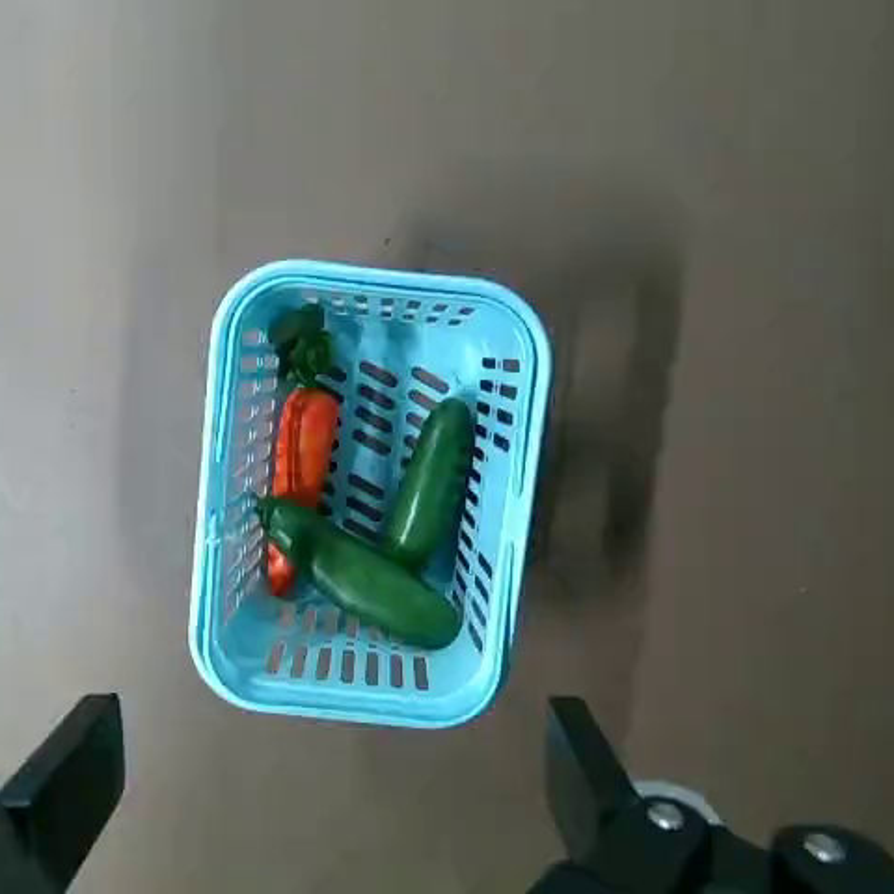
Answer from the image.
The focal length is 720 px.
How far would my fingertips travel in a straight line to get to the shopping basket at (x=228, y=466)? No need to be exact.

30 cm.

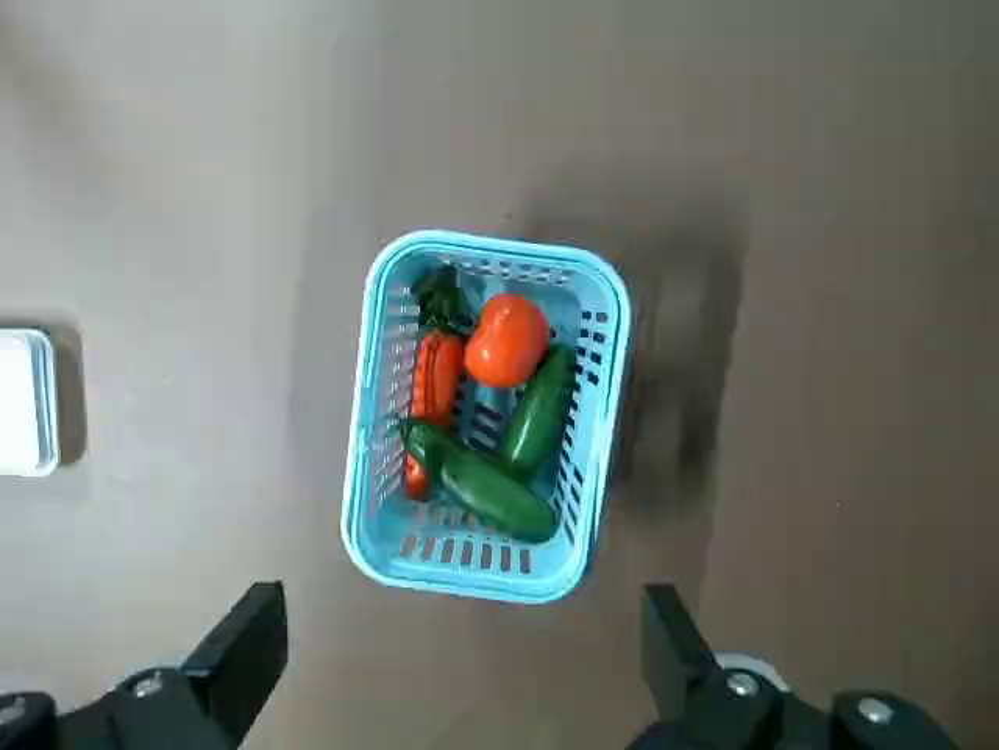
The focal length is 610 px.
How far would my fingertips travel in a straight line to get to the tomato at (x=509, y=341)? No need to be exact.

38 cm.

